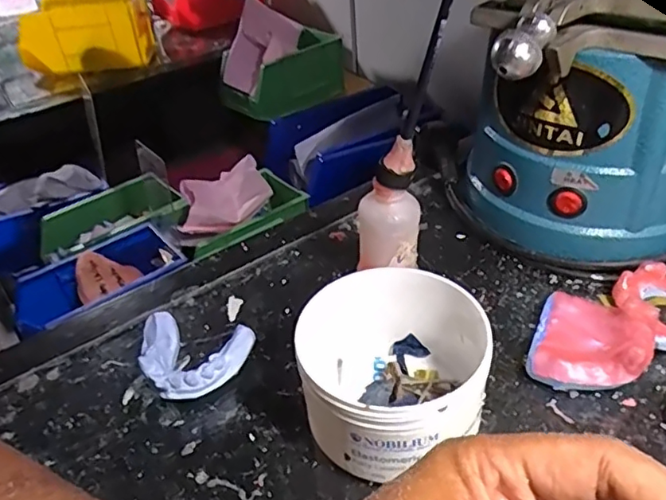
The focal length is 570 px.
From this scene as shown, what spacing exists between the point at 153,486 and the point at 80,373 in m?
0.102

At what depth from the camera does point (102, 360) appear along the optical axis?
14.14 inches

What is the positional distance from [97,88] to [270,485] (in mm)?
670

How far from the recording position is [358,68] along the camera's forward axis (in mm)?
909

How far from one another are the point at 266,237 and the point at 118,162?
59.8 cm

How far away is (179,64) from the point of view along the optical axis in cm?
86.5

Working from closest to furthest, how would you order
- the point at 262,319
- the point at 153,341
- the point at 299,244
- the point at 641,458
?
the point at 641,458, the point at 153,341, the point at 262,319, the point at 299,244

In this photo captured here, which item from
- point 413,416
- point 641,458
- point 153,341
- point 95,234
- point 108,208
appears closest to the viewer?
point 641,458

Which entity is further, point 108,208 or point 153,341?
point 108,208

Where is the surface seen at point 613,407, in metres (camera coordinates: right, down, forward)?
(0.147, 0.082, 0.297)

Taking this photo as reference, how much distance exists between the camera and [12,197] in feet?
2.406

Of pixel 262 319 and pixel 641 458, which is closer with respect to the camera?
pixel 641 458

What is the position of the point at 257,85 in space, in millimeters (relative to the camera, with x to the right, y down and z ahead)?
(-100, -217, 758)

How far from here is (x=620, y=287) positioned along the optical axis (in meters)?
0.344

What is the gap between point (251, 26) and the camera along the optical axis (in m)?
0.763

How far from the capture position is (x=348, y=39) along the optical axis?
87.6 cm

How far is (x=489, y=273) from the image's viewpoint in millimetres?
388

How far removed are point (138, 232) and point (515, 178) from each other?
17.27 inches

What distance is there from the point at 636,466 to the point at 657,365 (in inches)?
7.19

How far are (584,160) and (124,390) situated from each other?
303 millimetres

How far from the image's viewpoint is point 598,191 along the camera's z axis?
0.344m

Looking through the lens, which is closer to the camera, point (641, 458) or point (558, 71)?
point (641, 458)

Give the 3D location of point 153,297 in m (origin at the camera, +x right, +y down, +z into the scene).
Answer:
(-0.124, 0.033, 0.396)
